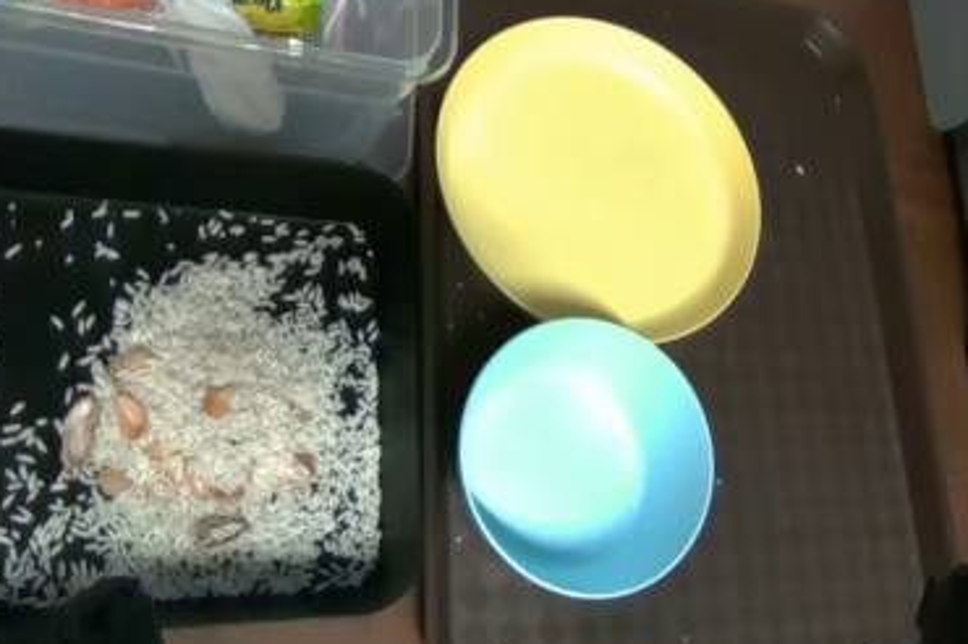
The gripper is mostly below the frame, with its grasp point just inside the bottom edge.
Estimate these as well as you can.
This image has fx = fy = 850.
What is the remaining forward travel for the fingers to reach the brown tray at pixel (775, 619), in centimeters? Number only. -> 24.5
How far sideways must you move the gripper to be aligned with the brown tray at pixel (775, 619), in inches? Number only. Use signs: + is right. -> +4.8
